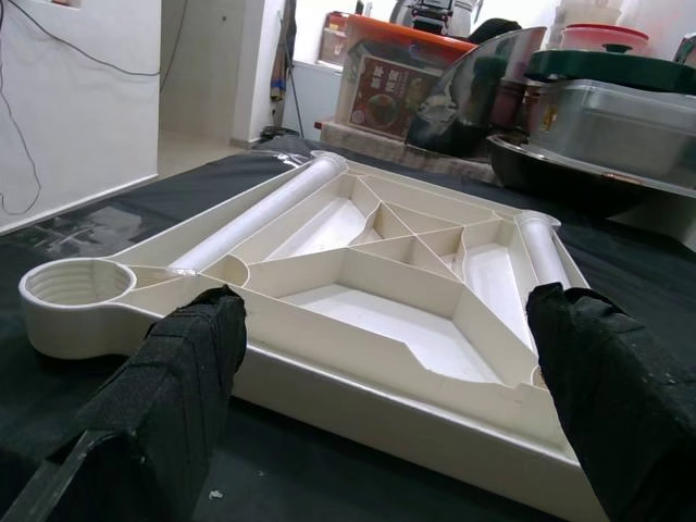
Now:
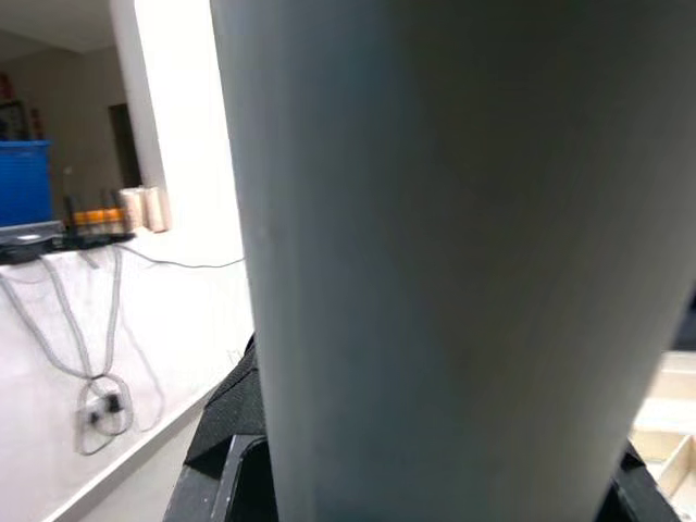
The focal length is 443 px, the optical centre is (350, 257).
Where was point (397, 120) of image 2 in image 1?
out of view
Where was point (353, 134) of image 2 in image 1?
out of view
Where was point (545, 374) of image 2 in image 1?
out of view
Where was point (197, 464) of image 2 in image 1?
on the gripper
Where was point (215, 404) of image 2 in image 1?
on the gripper
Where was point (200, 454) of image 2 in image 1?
on the gripper
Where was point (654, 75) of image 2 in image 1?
out of view
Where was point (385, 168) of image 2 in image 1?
out of view
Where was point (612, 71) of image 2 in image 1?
out of view
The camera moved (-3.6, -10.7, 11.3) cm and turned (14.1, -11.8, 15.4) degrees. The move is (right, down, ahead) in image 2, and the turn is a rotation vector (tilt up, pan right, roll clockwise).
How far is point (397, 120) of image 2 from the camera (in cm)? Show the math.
Same point in image 1: out of view, so can't triangulate
Estimated depth ≈ 4.6 cm
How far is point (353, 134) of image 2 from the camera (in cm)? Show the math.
Same point in image 1: out of view, so can't triangulate
Estimated depth ≈ 4.7 cm
